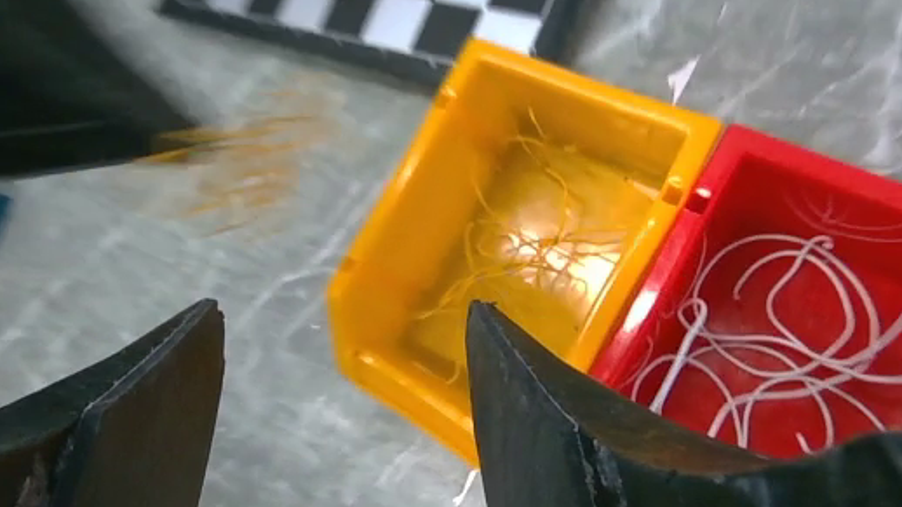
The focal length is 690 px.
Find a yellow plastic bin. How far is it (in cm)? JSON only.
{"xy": [542, 182], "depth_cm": 36.9}
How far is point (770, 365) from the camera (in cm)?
29.8
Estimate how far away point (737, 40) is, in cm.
34.3
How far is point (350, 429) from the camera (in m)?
0.387
